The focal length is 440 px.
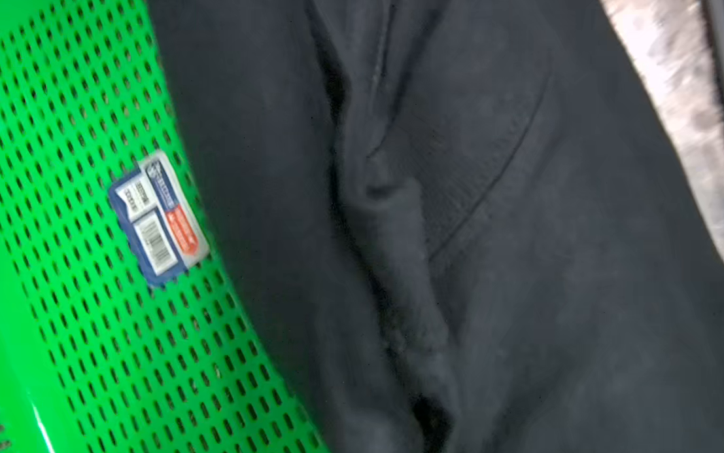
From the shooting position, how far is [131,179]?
0.25 metres

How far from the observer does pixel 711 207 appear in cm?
17.1

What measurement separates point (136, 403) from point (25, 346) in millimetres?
71

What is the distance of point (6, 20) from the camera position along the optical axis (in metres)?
0.28

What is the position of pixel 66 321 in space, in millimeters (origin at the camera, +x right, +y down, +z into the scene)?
(-151, 46, 252)

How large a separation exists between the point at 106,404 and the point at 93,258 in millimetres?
70

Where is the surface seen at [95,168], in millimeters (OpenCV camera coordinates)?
(-138, -28, 254)

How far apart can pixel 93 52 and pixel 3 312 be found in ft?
0.46

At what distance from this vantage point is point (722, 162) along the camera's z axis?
0.560 feet

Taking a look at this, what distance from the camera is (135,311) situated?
24.1cm

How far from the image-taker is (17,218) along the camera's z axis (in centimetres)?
26.5

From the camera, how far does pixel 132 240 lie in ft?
0.80

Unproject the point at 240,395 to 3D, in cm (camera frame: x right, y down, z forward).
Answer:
(-5.7, 7.7, 22.4)

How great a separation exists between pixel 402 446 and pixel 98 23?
0.28 m

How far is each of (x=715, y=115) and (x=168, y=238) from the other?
0.869 feet

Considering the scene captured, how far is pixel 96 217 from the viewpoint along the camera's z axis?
0.25m

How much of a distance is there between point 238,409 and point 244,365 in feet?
0.07

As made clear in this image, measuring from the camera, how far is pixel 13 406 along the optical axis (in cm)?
25.2
